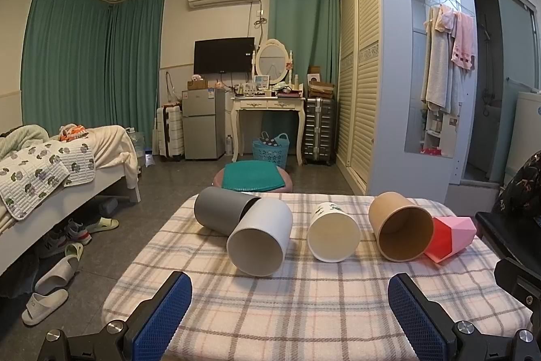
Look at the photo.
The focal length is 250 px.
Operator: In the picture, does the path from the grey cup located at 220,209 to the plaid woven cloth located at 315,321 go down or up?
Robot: Down.
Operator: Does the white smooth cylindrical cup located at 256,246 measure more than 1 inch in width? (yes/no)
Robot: Yes.
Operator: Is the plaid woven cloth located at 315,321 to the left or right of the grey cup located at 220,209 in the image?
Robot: Right.
